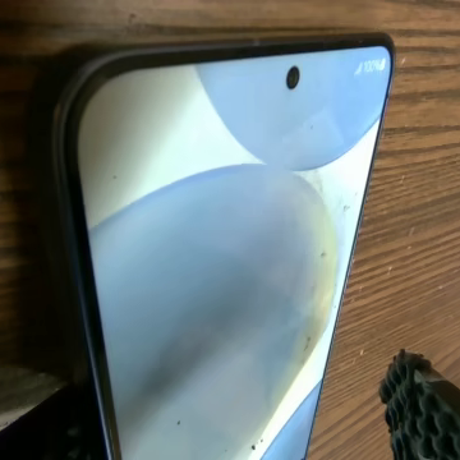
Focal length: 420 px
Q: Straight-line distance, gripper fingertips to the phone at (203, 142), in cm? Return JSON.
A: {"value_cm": 5.6}
